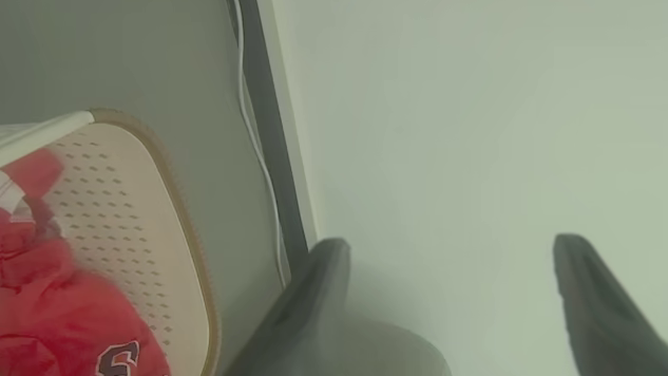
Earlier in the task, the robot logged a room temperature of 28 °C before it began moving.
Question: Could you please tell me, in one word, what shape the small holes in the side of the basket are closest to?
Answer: Diamond

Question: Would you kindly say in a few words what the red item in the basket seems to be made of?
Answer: Some kind of fabric

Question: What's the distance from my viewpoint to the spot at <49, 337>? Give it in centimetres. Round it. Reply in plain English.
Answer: The camera is 49 cm from the spot at <49, 337>.

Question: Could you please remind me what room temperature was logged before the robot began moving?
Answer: 28 °C

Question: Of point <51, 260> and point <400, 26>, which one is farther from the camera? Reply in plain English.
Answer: Point <400, 26> is further.

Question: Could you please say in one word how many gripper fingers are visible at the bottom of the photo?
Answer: Two

